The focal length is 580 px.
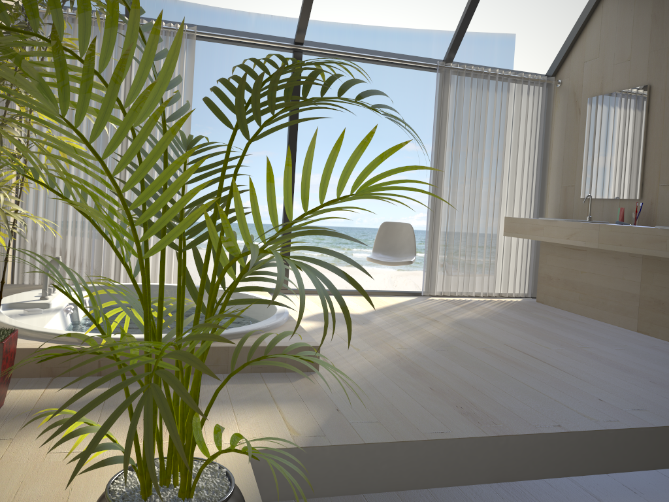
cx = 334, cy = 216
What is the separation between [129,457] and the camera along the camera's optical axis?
0.76 m

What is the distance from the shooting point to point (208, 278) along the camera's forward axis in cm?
129

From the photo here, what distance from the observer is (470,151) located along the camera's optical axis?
205 inches

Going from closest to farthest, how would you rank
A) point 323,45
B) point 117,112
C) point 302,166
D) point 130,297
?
point 130,297 → point 117,112 → point 323,45 → point 302,166

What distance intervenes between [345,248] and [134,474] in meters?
14.3

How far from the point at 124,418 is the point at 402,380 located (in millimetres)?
1246

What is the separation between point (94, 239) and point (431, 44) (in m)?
12.7

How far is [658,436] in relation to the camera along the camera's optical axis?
2.29 m

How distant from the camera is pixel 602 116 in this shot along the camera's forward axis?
4.84 metres

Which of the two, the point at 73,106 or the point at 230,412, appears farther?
the point at 230,412

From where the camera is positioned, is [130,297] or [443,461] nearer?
[130,297]

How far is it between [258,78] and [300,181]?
14083 mm

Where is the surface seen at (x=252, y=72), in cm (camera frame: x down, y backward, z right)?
(-31, -127, -18)

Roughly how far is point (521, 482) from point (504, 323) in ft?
7.27

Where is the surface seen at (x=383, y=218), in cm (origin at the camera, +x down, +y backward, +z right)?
(6, -1548, 130)

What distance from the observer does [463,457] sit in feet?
6.74

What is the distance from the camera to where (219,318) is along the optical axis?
100cm

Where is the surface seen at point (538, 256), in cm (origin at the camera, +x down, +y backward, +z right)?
(38, -545, 192)

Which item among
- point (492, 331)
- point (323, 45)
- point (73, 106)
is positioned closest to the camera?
point (73, 106)

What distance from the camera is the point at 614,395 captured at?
2.66 m

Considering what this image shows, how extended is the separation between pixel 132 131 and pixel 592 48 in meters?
4.97

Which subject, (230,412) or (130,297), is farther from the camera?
(230,412)

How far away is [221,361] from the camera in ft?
8.57
